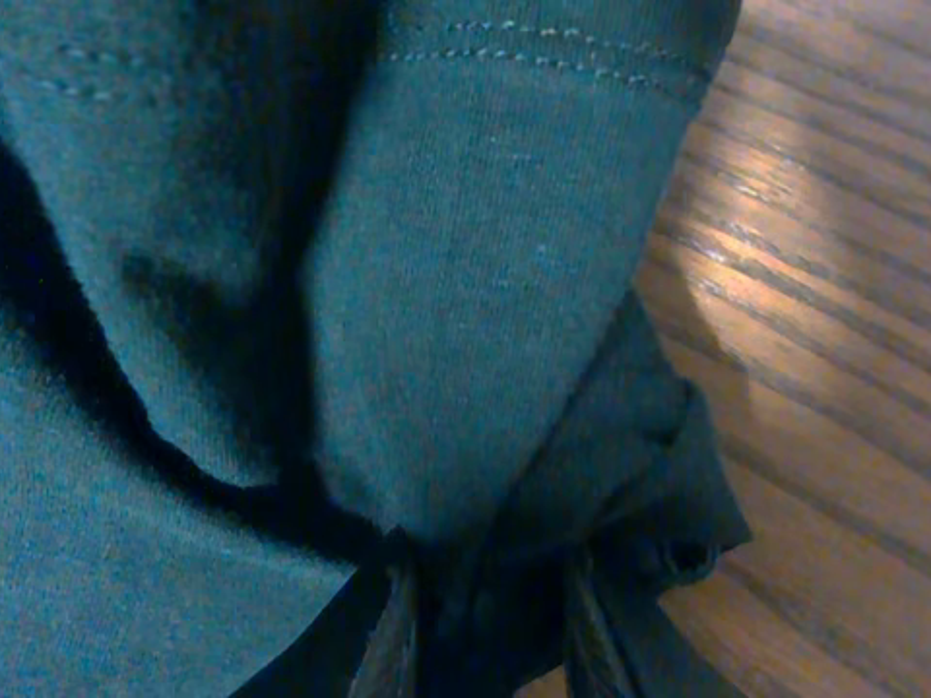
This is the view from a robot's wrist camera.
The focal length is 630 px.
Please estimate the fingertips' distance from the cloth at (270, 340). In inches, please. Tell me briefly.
Something like 2.0 inches.
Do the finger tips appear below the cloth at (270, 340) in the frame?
Yes.
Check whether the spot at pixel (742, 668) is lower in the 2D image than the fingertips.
Yes.
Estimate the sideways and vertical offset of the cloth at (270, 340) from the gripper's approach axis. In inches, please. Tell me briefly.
Shift 1.4 inches left and 1.2 inches up.
